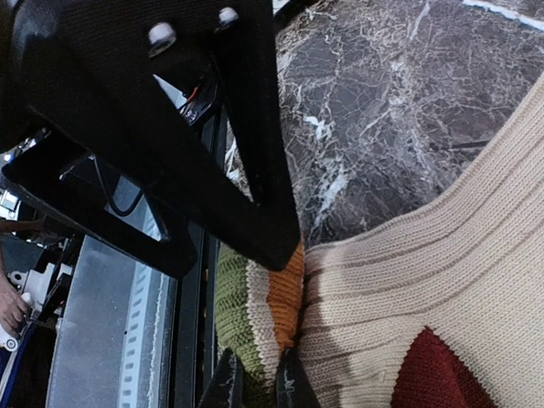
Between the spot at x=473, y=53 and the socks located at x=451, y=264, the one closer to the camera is the socks located at x=451, y=264.
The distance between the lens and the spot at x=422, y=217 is 95 mm.
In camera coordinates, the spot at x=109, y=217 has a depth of 95 mm.
